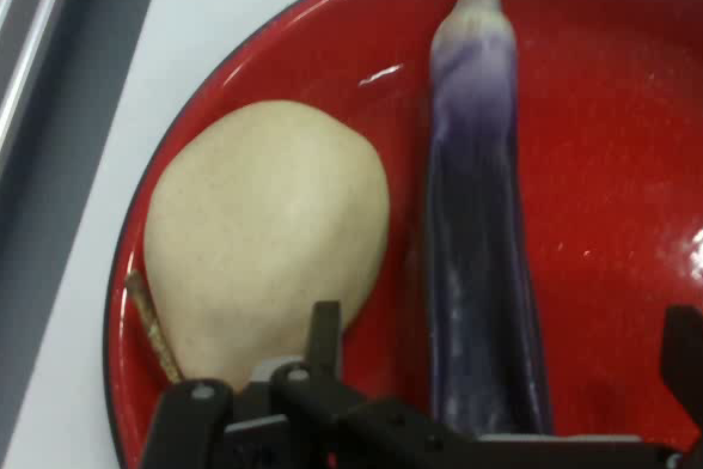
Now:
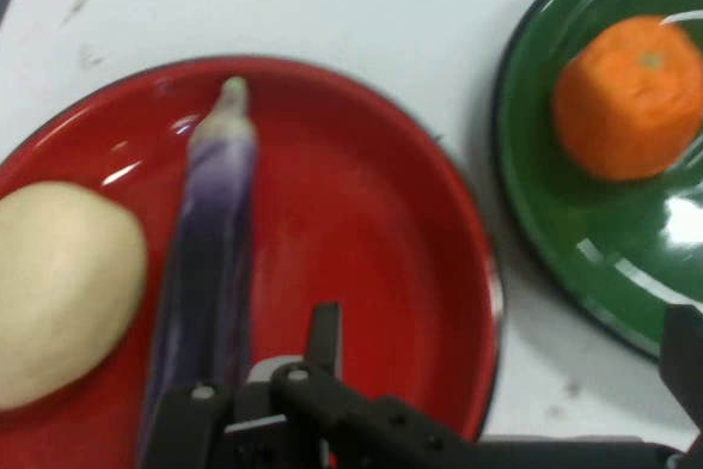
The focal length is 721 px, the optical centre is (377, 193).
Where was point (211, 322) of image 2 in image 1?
[498, 271]
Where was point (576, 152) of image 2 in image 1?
out of view
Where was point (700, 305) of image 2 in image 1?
out of view
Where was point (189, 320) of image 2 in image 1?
[468, 269]
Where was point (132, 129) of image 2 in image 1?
[347, 44]
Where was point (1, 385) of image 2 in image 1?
[237, 360]
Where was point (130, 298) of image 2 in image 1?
[378, 247]
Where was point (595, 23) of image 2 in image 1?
out of view
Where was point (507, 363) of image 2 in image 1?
out of view
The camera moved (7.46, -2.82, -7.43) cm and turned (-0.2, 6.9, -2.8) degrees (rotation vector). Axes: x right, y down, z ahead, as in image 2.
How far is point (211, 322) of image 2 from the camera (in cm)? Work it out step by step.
Match in image 1: (498, 271)
Lens distortion: small
Without the rotation = (498, 271) rotated by (0.2, -6.9, 2.8) degrees = (406, 271)
Disparity in x = 406 - 211 = 195 px
Pixels from centre = 406 - 377 = 29 px
Depth = (focal length × move right - pixels from centre × move ahead) / disparity = (721 × 7.46 - 29 × (-7.43)) / 195 = (5378.66 - (-215.47)) / 195 = 5594.13 / 195 = 28.7 cm
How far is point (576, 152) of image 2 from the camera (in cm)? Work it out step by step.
Match in image 1: out of view, so can't triangulate
Depth by eye ≈ 32.4 cm
